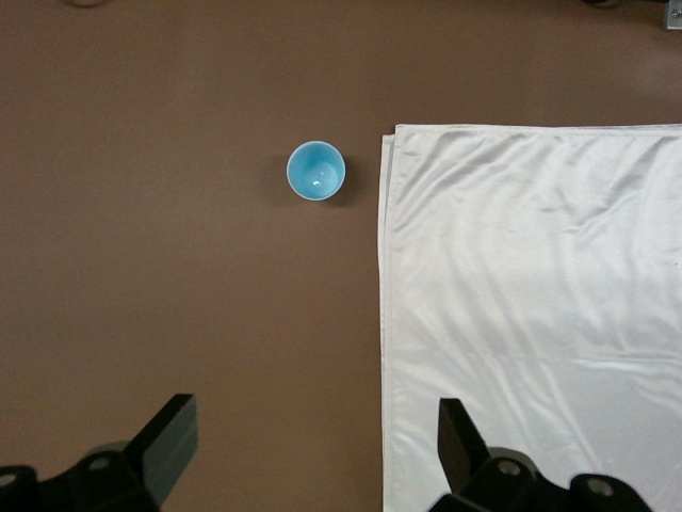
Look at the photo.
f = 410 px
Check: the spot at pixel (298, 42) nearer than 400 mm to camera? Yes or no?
No.

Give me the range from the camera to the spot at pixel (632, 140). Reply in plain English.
The spot at pixel (632, 140) sits about 605 mm away.

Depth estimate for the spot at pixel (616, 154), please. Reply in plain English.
Looks like 607 mm.

